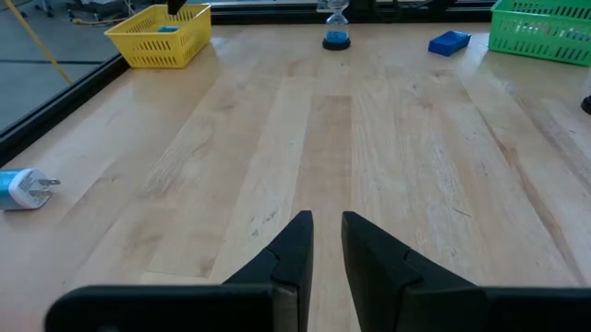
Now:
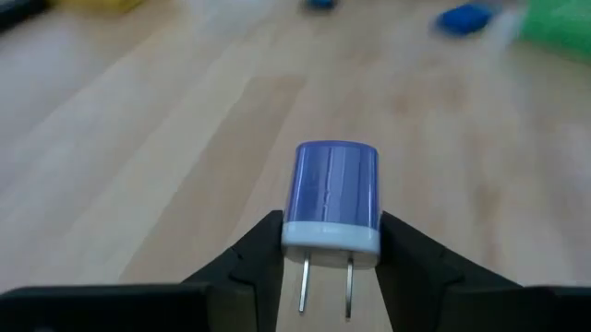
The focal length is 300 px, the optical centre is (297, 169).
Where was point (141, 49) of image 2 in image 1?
[214, 89]
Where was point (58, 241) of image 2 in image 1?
[227, 214]
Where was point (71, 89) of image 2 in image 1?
[176, 122]
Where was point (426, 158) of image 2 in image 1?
[456, 133]
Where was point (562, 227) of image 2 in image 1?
[558, 160]
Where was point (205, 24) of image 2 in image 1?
[255, 66]
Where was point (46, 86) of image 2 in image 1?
[155, 122]
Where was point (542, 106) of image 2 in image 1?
[522, 93]
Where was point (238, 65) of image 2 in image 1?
[296, 92]
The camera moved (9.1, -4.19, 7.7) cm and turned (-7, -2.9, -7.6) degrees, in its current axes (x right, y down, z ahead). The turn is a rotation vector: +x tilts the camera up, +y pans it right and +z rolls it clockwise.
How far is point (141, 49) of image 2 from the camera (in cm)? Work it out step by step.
In image 1: (214, 89)
Lens distortion: small
Corrected for the turn = (214, 89) rotated by (7, 2.9, 7.6) degrees = (241, 40)
Disparity in x = 241 - 141 = 100 px
Pixels from centre = 241 - 297 = -56 px
Depth = (focal length * move right - pixels from centre * move ahead) / disparity = (300 * 9.1 - (-56) * 7.7) / 100 = (2730 - (-431.2)) / 100 = 3161.2 / 100 = 31.6 cm
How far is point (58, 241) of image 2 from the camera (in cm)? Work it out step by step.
In image 1: (227, 214)
Lens distortion: small
Corrected for the turn = (227, 214) rotated by (7, 2.9, 7.6) degrees = (241, 168)
Disparity in x = 241 - 58 = 183 px
Pixels from centre = 241 - 297 = -56 px
Depth = (focal length * move right - pixels from centre * move ahead) / disparity = (300 * 9.1 - (-56) * 7.7) / 183 = (2730 - (-431.2)) / 183 = 3161.2 / 183 = 17.3 cm
